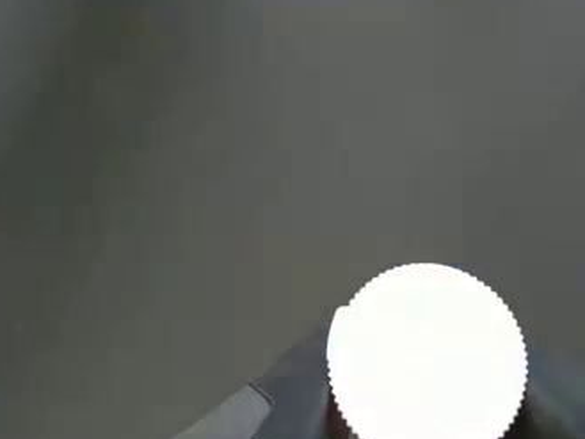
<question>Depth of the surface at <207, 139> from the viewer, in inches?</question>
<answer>~10.5 in.</answer>
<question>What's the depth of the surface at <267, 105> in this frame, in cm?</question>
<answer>~27.0 cm.</answer>
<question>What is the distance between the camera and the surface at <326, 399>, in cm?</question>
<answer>~7.4 cm.</answer>
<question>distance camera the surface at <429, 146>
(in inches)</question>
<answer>~9.7 in.</answer>
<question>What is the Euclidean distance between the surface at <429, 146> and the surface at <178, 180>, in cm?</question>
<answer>~11.0 cm.</answer>
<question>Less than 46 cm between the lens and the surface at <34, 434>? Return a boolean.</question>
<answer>True</answer>
